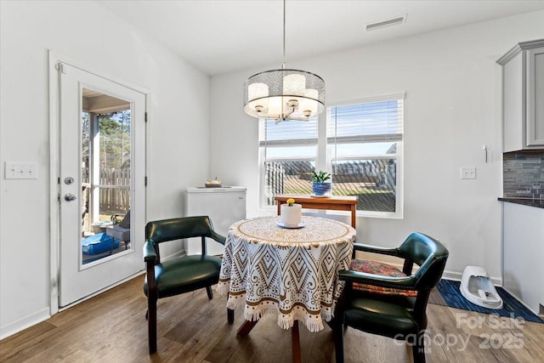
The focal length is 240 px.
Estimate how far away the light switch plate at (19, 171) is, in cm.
177.5
